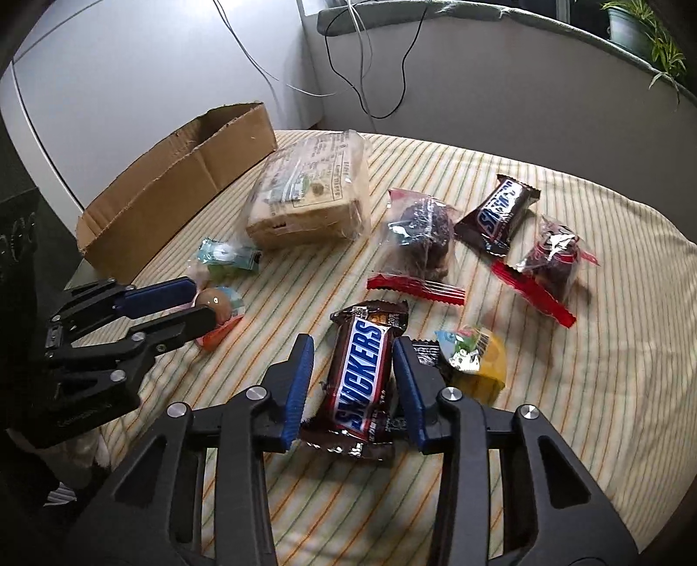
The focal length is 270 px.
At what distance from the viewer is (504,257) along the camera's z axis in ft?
0.503

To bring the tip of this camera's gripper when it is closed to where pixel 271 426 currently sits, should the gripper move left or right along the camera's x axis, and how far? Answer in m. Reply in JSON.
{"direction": "left", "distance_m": 0.024}

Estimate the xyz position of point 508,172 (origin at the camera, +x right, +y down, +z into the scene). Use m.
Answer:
(0.147, -0.095, 0.205)

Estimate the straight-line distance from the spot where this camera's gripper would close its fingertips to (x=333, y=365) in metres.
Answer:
0.016

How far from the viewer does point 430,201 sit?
0.497ft

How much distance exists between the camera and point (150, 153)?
28.4 cm

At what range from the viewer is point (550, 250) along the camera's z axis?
0.114 m

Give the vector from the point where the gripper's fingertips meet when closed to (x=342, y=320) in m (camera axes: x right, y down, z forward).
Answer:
(-0.005, -0.014, 0.006)

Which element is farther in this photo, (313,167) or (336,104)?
(336,104)

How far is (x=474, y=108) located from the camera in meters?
0.445

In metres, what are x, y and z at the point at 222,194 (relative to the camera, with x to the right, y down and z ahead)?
(-0.138, -0.087, 0.258)

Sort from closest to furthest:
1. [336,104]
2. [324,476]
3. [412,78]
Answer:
1. [324,476]
2. [412,78]
3. [336,104]

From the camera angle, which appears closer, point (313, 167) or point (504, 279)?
point (504, 279)

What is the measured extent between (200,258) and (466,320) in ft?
0.588

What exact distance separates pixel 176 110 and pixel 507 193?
0.511m

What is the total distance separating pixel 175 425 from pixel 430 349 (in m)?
0.117

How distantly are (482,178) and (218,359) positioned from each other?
0.809 ft

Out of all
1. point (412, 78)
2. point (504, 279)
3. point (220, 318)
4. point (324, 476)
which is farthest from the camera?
point (412, 78)

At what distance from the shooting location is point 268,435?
6.4cm

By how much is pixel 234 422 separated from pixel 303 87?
28.54 inches

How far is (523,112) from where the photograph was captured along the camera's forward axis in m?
0.385

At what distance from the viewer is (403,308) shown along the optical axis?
13.9 centimetres

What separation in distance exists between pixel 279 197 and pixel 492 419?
176 mm

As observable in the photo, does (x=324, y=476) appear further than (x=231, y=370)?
No

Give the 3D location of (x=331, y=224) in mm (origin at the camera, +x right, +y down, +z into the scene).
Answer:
(-12, -33, 171)

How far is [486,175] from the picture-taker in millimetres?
207

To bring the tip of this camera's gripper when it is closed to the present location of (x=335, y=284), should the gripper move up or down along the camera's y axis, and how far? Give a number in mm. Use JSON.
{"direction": "up", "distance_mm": 31}
